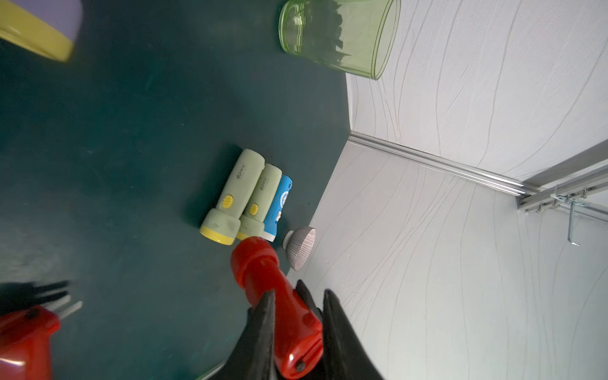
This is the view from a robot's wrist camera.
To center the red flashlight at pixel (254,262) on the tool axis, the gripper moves 4.3 centimetres left and 6.2 centimetres down.
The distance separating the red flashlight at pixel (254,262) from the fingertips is 11.2 centimetres.
